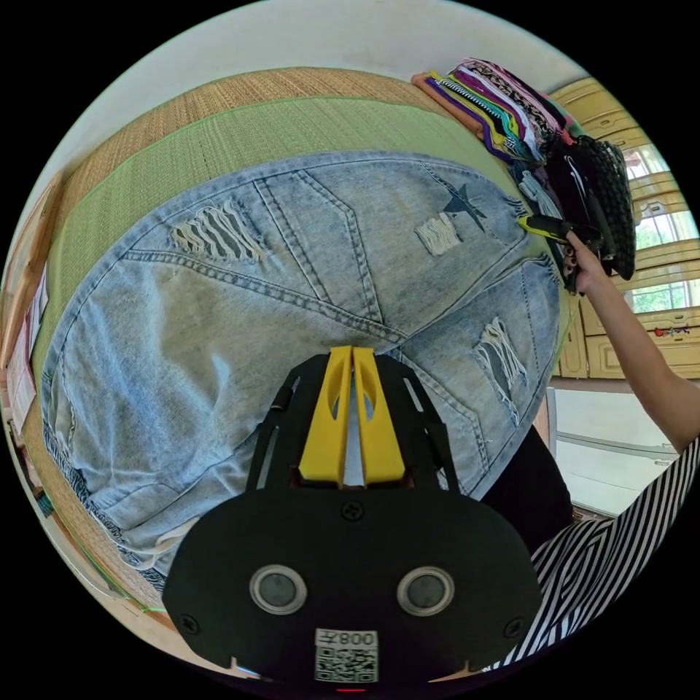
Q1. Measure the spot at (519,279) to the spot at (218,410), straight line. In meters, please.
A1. 0.425 m

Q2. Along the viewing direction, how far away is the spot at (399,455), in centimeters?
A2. 6.7 cm

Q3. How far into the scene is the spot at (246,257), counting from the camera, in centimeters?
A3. 14.6 cm

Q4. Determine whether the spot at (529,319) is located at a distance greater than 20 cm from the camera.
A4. yes

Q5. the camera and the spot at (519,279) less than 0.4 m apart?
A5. yes

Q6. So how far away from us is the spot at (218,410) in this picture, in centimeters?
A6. 12.3 cm

